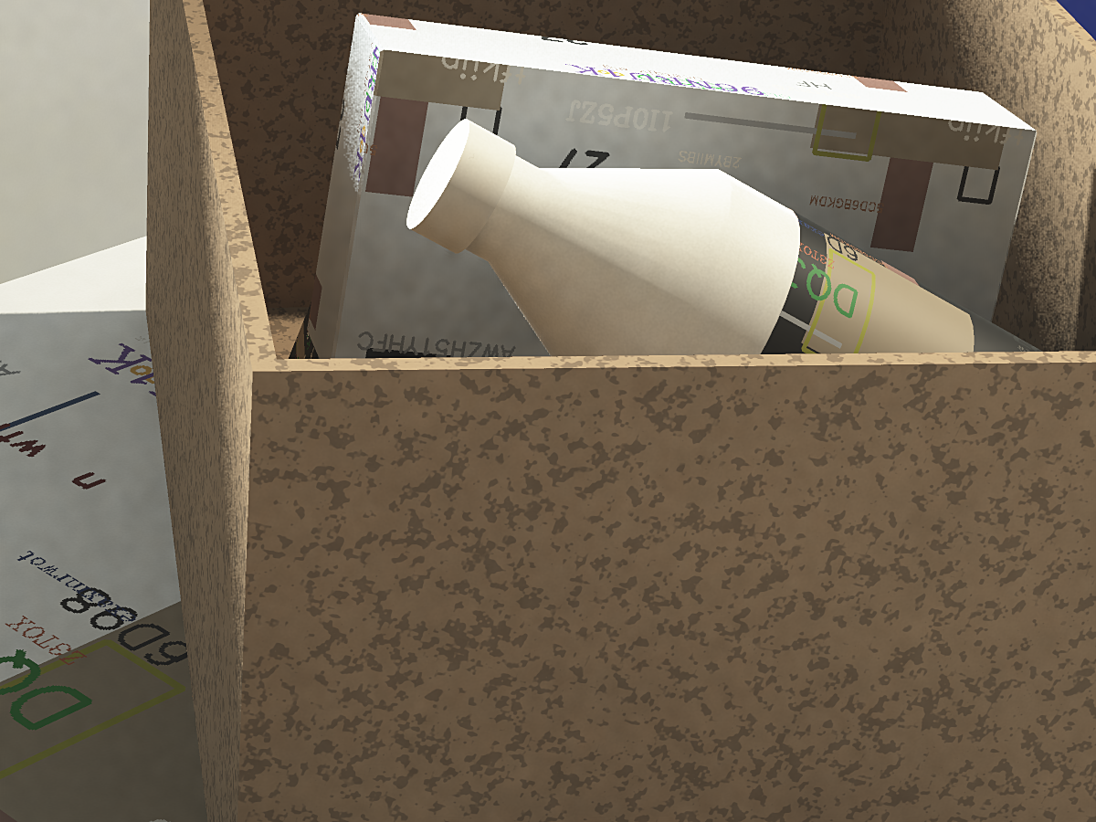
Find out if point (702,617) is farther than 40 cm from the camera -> Yes
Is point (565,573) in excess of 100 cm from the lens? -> No
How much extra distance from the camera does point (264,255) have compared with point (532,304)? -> Approx. 30.2 cm
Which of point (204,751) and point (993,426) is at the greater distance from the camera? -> Point (204,751)
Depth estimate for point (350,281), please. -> Approx. 73.8 cm
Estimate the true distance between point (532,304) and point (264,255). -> Approx. 31.8 cm
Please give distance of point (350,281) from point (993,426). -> Approx. 19.2 cm
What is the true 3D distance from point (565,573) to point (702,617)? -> Approx. 3.5 cm
